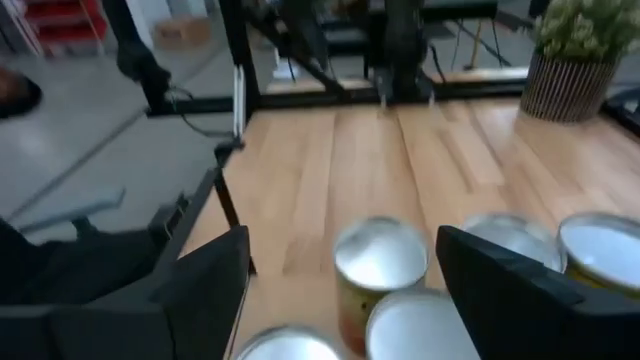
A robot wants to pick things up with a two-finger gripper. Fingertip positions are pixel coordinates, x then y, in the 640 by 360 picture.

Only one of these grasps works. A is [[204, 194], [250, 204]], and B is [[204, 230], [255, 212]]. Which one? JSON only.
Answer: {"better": "A", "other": "misses"}

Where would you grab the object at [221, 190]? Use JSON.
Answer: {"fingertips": [[208, 205], [242, 194]]}

